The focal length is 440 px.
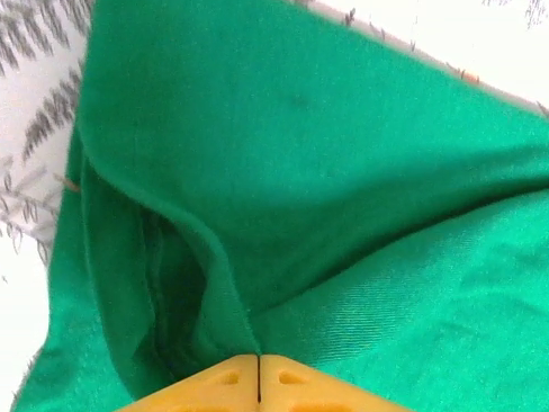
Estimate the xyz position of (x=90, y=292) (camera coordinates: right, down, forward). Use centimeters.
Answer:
(-5.2, 2.4, 12.0)

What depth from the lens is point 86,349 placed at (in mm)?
121

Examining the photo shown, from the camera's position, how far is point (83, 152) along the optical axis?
0.373 ft

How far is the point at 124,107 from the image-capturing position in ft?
0.391

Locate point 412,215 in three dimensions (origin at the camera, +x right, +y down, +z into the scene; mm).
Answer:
(51, 4, 164)

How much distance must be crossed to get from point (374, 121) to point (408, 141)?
17mm

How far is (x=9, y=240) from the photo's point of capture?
11.0 centimetres

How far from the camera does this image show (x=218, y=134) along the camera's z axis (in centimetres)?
13.3

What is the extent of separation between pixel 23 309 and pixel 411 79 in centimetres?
14.4

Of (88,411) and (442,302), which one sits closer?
(88,411)

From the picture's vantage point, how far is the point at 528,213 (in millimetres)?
180

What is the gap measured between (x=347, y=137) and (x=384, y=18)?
1.70 inches

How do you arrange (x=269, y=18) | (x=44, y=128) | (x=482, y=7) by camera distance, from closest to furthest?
(x=44, y=128), (x=269, y=18), (x=482, y=7)

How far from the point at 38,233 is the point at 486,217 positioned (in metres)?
0.155

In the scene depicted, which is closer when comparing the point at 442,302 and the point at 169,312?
the point at 169,312

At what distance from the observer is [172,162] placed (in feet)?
0.419

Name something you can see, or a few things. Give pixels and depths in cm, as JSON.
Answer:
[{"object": "green cloth", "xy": [214, 284], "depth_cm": 12.2}]

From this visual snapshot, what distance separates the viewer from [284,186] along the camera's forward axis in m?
0.144
